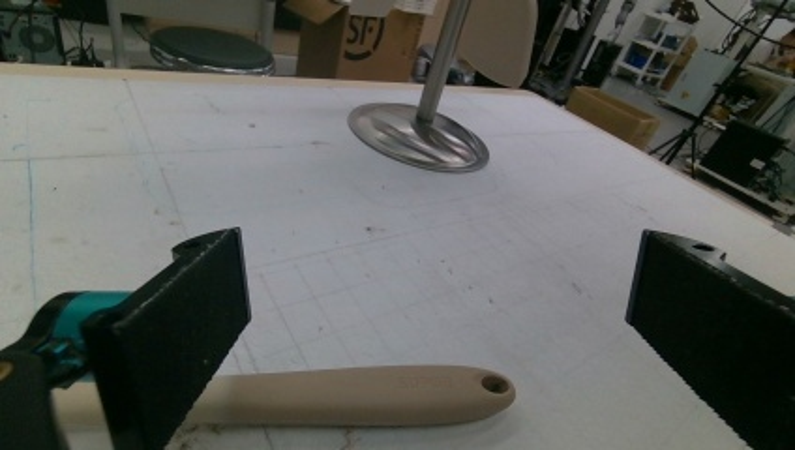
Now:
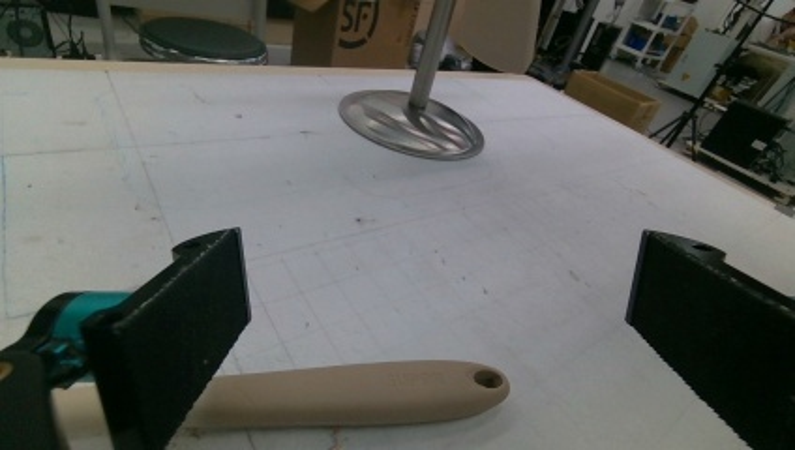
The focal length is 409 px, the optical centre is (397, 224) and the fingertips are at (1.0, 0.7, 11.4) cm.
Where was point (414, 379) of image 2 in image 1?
[424, 382]
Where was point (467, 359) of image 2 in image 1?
[474, 364]
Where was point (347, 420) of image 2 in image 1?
[360, 421]
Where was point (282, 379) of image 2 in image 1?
[296, 380]
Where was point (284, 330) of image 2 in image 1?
[298, 333]
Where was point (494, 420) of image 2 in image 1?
[500, 425]
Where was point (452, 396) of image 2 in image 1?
[460, 400]
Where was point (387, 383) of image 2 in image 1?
[398, 385]
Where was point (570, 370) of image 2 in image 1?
[574, 378]
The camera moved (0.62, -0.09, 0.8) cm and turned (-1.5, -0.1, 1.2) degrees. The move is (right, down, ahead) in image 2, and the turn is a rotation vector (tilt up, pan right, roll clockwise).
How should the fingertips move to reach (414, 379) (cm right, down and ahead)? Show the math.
In image 1: (424, 382)
Lens distortion: small
Corrected for the turn = (424, 382) rotated by (1.5, 0.1, -1.2) degrees = (428, 369)
Disparity in x = 428 - 414 = 14 px
Pixels from centre = 428 - 397 = 31 px
Depth = (focal length * move right - pixels from centre * move ahead) / disparity = (409 * 0.62 - 31 * 0.8) / 14 = (253.58 - 24.8) / 14 = 228.78 / 14 = 16.3 cm
Right of the camera = (x - centre x) * depth / focal length = (414 - 397) * 16.3 / 409 = 0.7 cm
Down from the camera = (y - centre y) * depth / focal length = (379 - 224) * 16.3 / 409 = 6.2 cm
From the fingertips = (right, down, depth) - fingertips = (0.7, 6.2, 16.3) - (1.0, 0.7, 11.4) = (-0.3, 5.5, 4.9) cm
Is that point where the fingertips would close? no
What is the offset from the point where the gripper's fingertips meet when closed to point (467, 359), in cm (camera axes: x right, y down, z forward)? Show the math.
In image 1: (474, 364)
Lens distortion: small
Corrected for the turn = (474, 364) rotated by (1.5, 0.1, -1.2) degrees = (477, 351)
Disparity in x = 477 - 467 = 10 px
Pixels from centre = 477 - 397 = 80 px
Depth = (focal length * move right - pixels from centre * move ahead) / disparity = (409 * 0.62 - 80 * 0.8) / 10 = (253.58 - 64) / 10 = 189.58 / 10 = 19.0 cm
Right of the camera = (x - centre x) * depth / focal length = (467 - 397) * 19.0 / 409 = 3.3 cm
Down from the camera = (y - centre y) * depth / focal length = (359 - 224) * 19.0 / 409 = 6.3 cm
From the fingertips = (right, down, depth) - fingertips = (3.3, 6.3, 19.0) - (1.0, 0.7, 11.4) = (2.3, 5.6, 7.6) cm
Is that point where the fingertips would close? no
